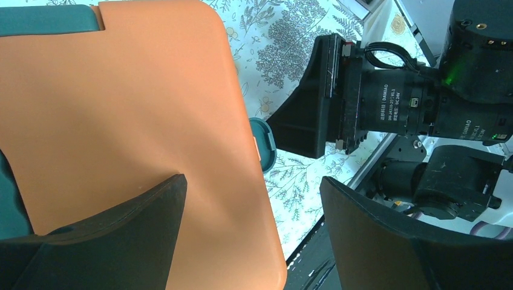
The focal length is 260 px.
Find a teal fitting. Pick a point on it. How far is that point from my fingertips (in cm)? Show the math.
Where the fingertips would meet: pixel (254, 180), depth ≈ 14.9 cm
Teal fitting: pixel (264, 144), depth ≈ 22.9 cm
Forward = object depth - fingertip depth = 22.9 - 14.9 = 8.0 cm
Right of the fingertips ≈ 0.8 cm
Down from the fingertips ≈ -2.2 cm
Distance = sqrt(forward^2 + right^2 + down^2) = sqrt(8.0^2 + 0.8^2 + (-2.2)^2) = 8.3 cm
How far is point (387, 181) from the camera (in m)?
0.40
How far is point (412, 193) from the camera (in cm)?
36.2
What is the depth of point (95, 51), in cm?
13.3
